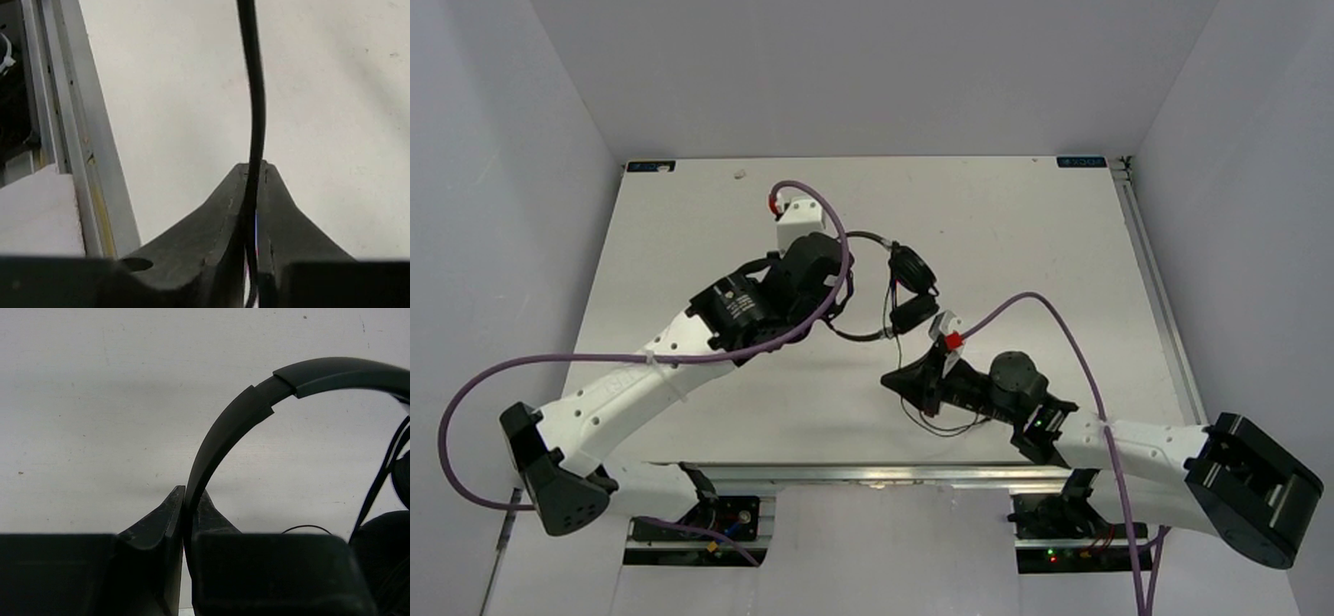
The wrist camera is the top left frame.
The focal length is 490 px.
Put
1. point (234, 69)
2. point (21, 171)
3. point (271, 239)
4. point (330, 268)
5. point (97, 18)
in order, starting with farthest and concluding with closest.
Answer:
point (97, 18)
point (21, 171)
point (234, 69)
point (271, 239)
point (330, 268)

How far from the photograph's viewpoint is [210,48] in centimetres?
38.4

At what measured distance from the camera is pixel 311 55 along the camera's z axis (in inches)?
13.61

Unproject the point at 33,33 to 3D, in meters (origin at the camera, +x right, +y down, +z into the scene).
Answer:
(-0.157, -0.113, 0.475)

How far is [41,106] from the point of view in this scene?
1.367 ft

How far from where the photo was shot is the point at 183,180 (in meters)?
0.33

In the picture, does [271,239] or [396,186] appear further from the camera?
[396,186]

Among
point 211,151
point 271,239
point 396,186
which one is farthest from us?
point 211,151

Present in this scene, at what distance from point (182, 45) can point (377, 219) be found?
0.693ft

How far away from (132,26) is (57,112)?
0.312ft

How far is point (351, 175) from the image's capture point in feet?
0.95

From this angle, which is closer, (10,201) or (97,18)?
(10,201)

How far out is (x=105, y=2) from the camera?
0.46 m

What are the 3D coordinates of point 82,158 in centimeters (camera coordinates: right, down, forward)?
(-8.8, 0.3, 37.6)

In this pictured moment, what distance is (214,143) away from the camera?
0.34m

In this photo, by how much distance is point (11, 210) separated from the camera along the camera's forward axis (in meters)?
0.37

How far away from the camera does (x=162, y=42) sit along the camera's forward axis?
1.334 ft

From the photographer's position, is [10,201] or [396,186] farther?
[10,201]

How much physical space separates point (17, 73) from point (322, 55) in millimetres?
259

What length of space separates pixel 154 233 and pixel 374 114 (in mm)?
158

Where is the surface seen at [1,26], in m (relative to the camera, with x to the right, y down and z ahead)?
(-0.188, -0.120, 0.482)

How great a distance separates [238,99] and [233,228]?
258mm

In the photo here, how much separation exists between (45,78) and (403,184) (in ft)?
1.01
